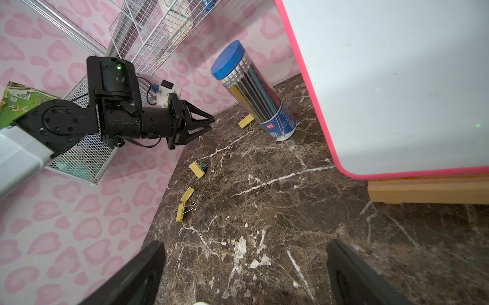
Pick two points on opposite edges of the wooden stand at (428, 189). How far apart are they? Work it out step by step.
Real size ~ 2.4 cm
Edge pixels: (428, 176), (428, 202)
Apparent size = 202 - 176 = 26 px
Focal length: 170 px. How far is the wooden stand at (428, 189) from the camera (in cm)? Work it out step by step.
Depth = focal length * real size / apparent size = 170 * 2.4 / 26 = 15.7 cm
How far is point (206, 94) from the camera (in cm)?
69.6
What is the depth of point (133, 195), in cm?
66.8
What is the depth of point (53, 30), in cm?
55.5
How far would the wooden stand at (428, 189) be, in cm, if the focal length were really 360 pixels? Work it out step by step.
Depth = focal length * real size / apparent size = 360 * 2.4 / 26 = 33.2 cm
